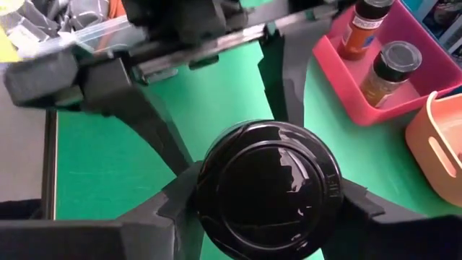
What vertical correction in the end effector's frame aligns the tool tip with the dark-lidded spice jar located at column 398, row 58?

up 1.6 inches

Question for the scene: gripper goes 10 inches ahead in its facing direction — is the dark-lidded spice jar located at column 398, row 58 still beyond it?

no

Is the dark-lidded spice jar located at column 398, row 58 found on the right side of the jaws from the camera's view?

yes

